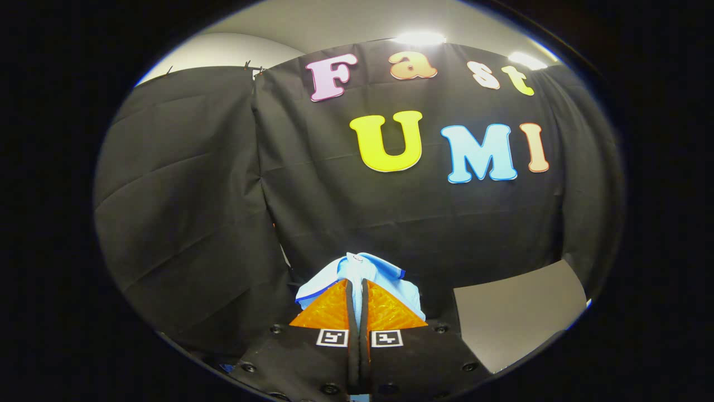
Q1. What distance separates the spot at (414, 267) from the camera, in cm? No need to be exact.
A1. 88 cm

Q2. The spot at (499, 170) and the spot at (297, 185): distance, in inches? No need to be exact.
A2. 38 in

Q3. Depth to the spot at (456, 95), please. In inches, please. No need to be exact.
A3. 24 in

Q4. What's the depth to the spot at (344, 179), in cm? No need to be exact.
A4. 80 cm

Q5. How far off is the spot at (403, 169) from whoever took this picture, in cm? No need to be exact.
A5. 78 cm

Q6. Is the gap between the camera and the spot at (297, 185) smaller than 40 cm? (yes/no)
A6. no

